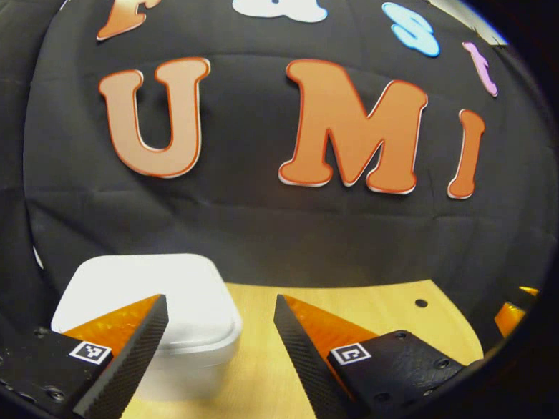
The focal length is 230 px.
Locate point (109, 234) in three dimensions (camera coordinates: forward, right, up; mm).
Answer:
(534, -492, -97)

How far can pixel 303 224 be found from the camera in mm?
568

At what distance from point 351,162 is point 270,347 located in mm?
529

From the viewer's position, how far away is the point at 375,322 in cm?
57.6

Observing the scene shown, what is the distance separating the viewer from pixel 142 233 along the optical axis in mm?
553

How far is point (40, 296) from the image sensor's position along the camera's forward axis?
373mm

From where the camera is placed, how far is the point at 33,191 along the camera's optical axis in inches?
14.53

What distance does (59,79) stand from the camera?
299mm

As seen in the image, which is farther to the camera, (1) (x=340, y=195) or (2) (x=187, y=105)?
(1) (x=340, y=195)

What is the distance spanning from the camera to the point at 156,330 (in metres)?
0.105

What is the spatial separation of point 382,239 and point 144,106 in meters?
0.737

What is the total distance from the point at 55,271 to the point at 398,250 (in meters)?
1.115

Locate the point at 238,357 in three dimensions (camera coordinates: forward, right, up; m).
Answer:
(0.426, -0.065, -0.396)

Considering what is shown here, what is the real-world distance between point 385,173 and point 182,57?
561mm

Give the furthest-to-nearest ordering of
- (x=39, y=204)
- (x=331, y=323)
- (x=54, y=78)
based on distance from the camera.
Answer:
(x=39, y=204), (x=54, y=78), (x=331, y=323)

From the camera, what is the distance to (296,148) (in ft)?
1.562

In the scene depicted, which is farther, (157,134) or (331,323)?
(157,134)
